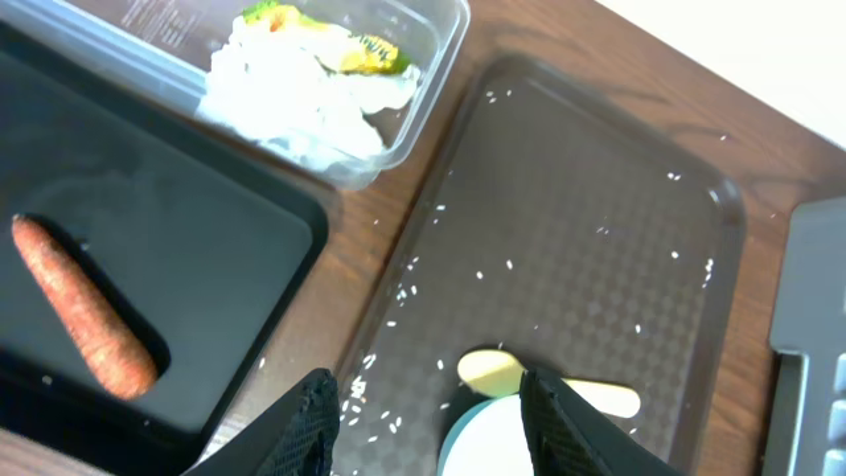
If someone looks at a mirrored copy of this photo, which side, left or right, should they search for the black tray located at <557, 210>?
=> Left.
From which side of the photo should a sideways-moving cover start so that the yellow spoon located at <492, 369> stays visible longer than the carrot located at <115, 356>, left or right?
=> Left.
